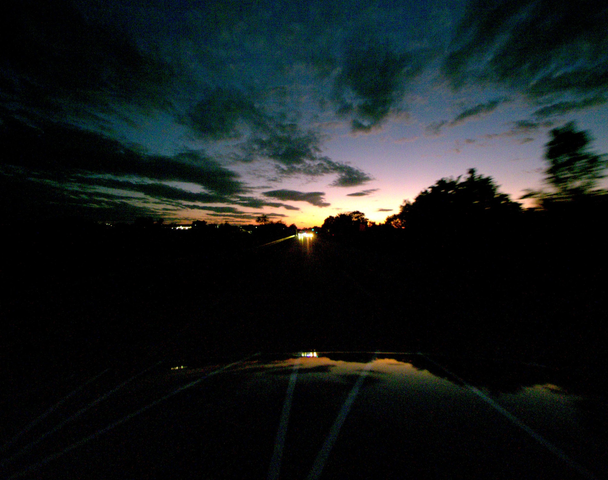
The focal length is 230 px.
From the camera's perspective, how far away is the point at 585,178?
56.7 feet

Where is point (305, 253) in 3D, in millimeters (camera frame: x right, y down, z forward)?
(420, 1086, 18105)

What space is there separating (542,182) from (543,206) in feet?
6.54

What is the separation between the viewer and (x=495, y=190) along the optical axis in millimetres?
25553

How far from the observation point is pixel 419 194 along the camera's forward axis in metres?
39.3

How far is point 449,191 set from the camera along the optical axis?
34.6m

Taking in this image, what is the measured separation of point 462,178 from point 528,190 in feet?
45.4

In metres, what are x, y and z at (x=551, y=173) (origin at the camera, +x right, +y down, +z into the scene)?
(20.46, -5.42, 18.65)

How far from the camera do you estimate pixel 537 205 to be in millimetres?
20091

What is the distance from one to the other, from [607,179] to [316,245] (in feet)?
77.5

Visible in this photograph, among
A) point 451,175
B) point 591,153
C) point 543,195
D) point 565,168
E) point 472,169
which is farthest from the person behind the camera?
point 451,175

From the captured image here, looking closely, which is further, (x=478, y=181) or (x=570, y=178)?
(x=478, y=181)

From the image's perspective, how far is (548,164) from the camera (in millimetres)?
17833

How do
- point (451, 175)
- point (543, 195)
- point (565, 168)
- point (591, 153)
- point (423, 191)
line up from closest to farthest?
point (591, 153) < point (565, 168) < point (543, 195) < point (451, 175) < point (423, 191)

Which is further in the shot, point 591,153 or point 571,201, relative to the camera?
point 571,201

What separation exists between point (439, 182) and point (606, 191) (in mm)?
17869

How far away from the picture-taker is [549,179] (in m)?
18.6

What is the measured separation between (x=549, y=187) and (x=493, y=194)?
6321 millimetres

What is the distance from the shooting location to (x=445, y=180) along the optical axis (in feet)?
111

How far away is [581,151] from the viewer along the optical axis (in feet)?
54.2

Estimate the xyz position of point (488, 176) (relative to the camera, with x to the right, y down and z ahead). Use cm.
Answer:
(2246, -756, 2744)

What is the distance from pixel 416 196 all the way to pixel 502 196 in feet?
49.4

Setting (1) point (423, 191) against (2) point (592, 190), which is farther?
(1) point (423, 191)
